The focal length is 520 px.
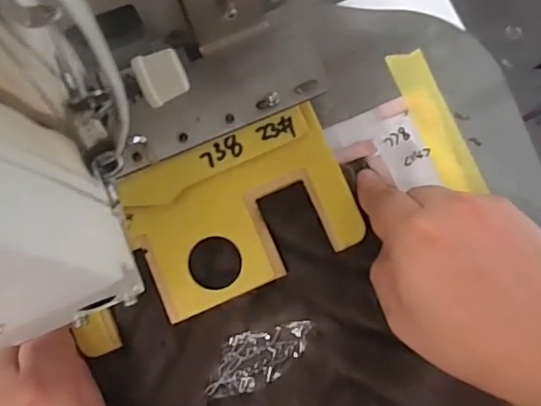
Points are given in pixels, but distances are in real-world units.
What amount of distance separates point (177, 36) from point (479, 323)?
0.746 feet

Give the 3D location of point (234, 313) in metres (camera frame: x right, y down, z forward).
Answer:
(-0.022, 0.066, 0.310)

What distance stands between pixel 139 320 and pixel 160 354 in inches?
0.94

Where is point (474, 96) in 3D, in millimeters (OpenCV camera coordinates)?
(135, -70, 341)

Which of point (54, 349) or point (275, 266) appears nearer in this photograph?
point (54, 349)

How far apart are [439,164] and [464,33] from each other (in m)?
0.10

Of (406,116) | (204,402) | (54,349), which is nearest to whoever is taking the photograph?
(54,349)

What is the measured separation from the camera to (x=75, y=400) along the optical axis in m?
0.26

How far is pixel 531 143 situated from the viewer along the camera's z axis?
0.34 metres

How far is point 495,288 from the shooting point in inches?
9.18

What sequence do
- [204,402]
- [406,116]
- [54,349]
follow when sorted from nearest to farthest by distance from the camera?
1. [54,349]
2. [204,402]
3. [406,116]

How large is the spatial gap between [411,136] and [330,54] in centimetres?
7.7

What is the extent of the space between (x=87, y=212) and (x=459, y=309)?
174 mm

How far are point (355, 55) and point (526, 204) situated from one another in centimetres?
14.8

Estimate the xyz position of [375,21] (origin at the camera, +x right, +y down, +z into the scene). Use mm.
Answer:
(72, -124, 356)

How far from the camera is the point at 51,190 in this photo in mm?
125

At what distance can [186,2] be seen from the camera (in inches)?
11.03

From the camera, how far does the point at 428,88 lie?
342mm

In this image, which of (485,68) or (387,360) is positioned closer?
(387,360)

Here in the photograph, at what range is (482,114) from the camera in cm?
33.7

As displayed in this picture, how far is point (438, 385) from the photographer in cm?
28.5

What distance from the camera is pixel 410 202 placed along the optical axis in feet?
0.89

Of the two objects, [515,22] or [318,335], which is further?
[515,22]
